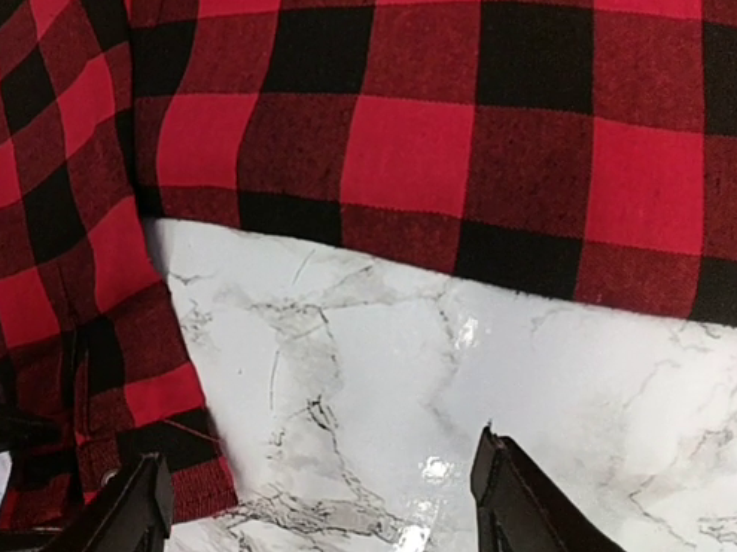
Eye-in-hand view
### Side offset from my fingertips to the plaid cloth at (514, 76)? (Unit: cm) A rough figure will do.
right: 7 centimeters

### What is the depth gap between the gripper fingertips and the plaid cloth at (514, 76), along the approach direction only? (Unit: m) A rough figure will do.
0.10 meters

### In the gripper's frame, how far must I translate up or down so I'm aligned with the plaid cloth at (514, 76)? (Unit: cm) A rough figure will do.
up: 6 centimeters

